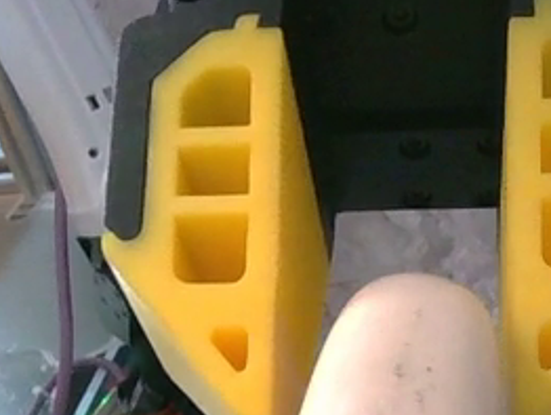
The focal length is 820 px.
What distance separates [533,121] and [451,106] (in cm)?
4.6

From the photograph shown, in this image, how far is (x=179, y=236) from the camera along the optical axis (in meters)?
0.118

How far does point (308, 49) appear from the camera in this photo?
6.05 inches

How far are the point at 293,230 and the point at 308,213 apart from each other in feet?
0.041

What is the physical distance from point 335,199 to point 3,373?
1.694ft

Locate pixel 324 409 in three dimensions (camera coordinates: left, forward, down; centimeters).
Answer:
(-0.5, 8.4, 2.1)

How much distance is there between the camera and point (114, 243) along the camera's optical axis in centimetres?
11.9

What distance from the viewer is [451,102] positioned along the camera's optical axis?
6.23 inches

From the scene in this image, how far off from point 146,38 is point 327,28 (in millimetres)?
35

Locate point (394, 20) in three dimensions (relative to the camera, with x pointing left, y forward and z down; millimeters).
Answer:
(-21, 147, -33)

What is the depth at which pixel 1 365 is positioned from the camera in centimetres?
63.7

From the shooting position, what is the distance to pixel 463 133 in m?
0.161

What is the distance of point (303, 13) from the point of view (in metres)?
0.148

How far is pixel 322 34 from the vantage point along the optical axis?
152 millimetres

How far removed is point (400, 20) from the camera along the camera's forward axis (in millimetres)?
147

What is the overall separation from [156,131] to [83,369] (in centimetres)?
52.2

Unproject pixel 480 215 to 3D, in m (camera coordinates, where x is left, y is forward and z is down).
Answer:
(-0.172, 0.675, 0.007)

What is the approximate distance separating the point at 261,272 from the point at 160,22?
0.151 feet
